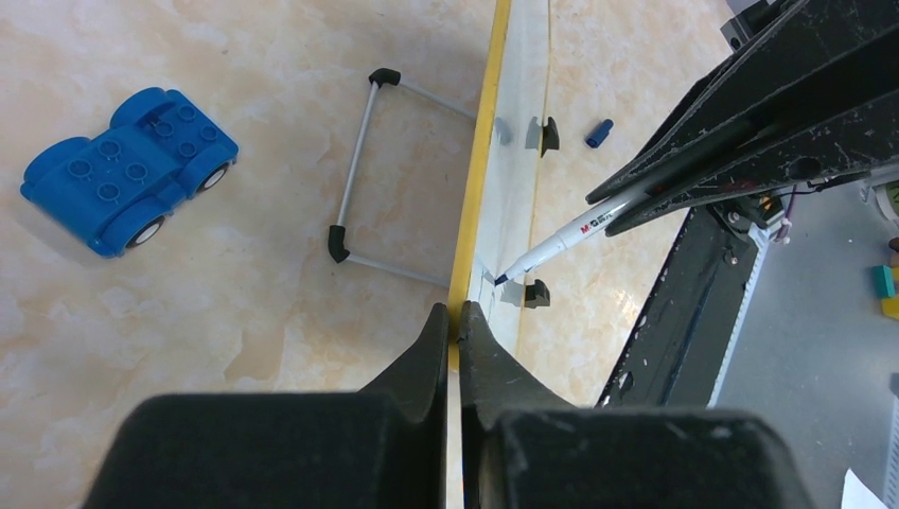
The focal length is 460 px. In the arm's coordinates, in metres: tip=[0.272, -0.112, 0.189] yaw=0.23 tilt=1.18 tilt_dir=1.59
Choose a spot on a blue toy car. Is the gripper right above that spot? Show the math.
Blue toy car: pixel (110, 182)
Going straight down, the gripper lands at: (337, 346)
Gap right in the image ≈ -0.128 m
Gap up in the image ≈ 0.072 m
Image right, in the arm's axes = (cos(yaw), sin(yaw)) = (cos(0.23), sin(0.23)) = (0.974, 0.228)
Image up, in the arm's axes = (-sin(yaw), cos(yaw)) = (-0.228, 0.974)
Move = gap right · image right + gap up · image up = -0.128 · (0.974, 0.228) + 0.072 · (-0.228, 0.974) = (-0.141, 0.041) m
New position = tip + move = (0.272, -0.112) + (-0.141, 0.041) = (0.131, -0.071) m
Length of the move = √((-0.141)² + 0.041²) = 0.147 m
Lined up (within 0.02 m)? 0.147 ≥ 0.02, so no
